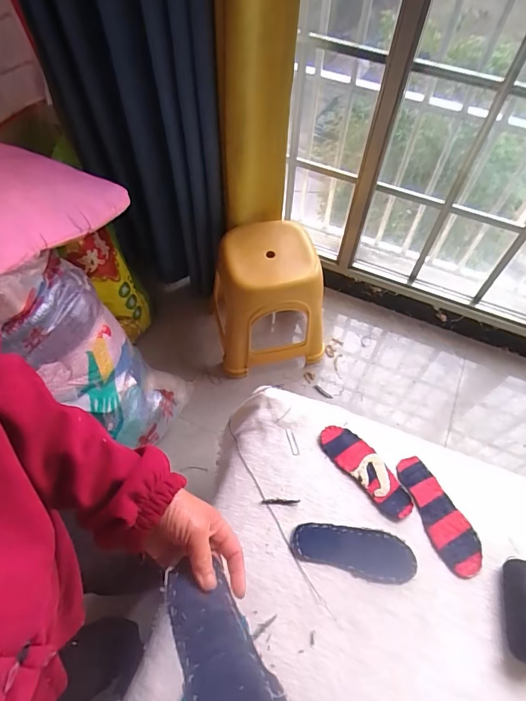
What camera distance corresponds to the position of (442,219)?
122.1cm

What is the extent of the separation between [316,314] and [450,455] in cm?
50.1

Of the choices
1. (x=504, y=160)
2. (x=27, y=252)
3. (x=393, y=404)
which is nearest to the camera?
(x=27, y=252)

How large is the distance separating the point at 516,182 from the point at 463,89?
0.952ft

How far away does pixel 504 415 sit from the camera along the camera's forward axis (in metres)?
1.978

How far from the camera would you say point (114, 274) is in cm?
116.3

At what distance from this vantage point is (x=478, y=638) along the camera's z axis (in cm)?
71.6

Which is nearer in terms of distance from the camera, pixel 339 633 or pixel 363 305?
pixel 339 633

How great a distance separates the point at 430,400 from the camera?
1.994 metres

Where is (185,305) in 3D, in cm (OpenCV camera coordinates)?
(-27.9, -16.4, 155.2)

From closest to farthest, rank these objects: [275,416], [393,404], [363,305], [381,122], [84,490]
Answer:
[84,490] < [275,416] < [381,122] < [363,305] < [393,404]

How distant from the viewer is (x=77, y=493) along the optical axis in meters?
0.387

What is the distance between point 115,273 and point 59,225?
0.394 meters

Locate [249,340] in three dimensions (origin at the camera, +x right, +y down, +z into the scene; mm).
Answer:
(-41, -29, 1268)

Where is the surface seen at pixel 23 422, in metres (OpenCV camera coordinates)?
(-0.206, 0.062, 0.370)

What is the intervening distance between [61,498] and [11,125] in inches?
43.43

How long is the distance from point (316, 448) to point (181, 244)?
0.901m

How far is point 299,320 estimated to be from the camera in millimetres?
1537

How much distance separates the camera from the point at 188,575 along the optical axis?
411mm

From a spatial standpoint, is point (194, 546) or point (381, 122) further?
point (381, 122)

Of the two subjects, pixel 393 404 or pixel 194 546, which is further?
pixel 393 404

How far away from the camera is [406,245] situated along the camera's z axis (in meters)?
1.547

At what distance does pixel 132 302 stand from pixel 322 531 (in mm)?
833
